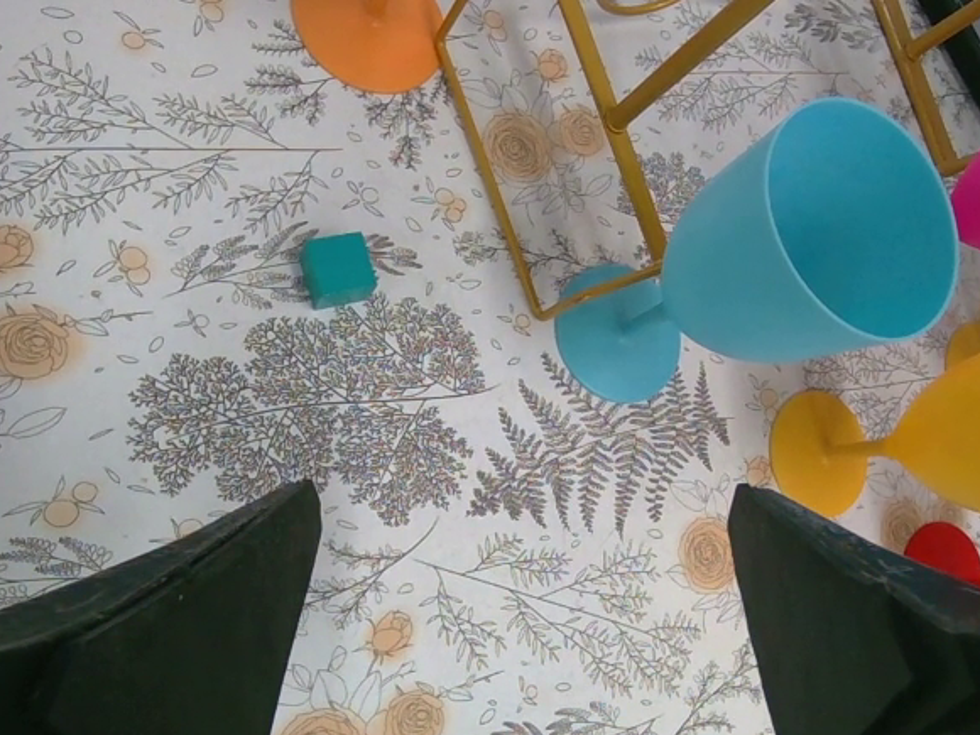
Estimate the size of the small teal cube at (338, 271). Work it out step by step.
True size ≈ 2.8 cm
Opposite edges: (331, 237), (346, 303)
Apparent size = sqrt((346 - 331)^2 + (303 - 237)^2) = 68 px
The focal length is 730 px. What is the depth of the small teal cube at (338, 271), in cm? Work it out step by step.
Distance from the camera = focal length * true size / apparent size = 730 * 2.8 / 68 = 30.1 cm
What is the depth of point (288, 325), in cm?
32.1
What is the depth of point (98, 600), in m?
0.087
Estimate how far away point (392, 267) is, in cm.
34.3
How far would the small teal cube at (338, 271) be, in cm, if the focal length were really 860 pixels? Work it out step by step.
Distance from the camera = focal length * true size / apparent size = 860 * 2.8 / 68 = 35.4 cm
